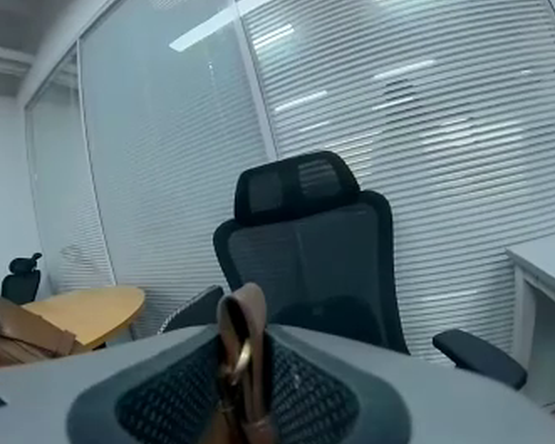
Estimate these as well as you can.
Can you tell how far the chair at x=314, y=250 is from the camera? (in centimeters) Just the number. 73.4
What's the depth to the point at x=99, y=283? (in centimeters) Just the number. 132.6
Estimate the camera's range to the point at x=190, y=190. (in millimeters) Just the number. 986
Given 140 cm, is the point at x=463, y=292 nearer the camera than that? Yes
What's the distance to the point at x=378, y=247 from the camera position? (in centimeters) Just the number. 71.7
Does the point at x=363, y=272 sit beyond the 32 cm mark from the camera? Yes
